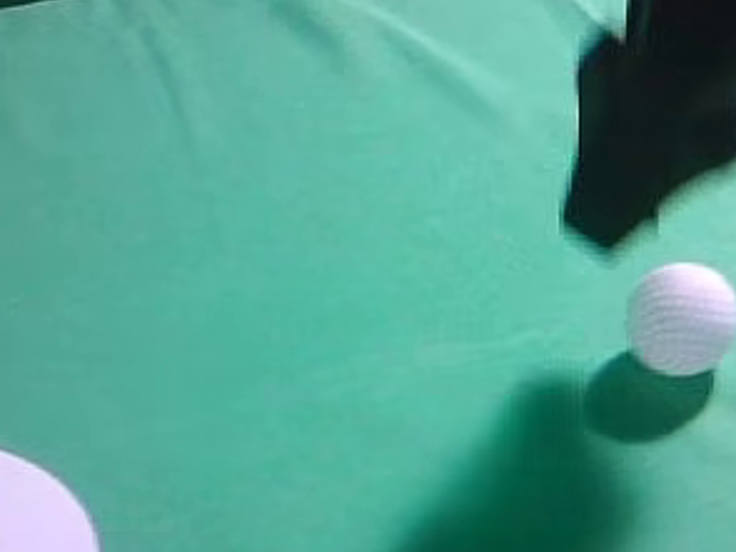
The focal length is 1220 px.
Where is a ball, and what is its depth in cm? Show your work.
Pixel: (682, 308)
Edges: (684, 263), (684, 375)
Apparent size = 375 - 263 = 112 px
True size ~ 3.9 cm
Distance from the camera = focal length * true size / apparent size = 1220 * 3.9 / 112 = 42.5 cm
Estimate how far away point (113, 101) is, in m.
0.604
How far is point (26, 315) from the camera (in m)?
0.481
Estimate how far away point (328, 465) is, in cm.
41.8
